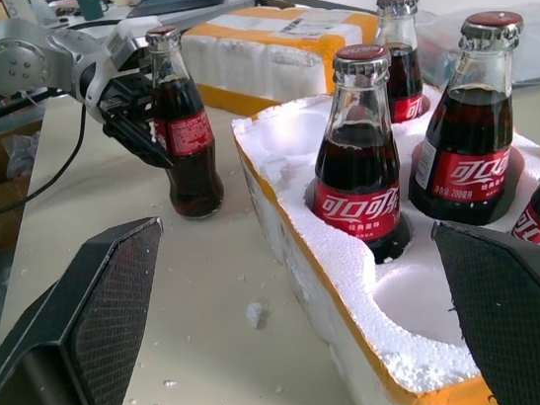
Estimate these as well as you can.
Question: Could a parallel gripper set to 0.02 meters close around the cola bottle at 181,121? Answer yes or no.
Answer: No

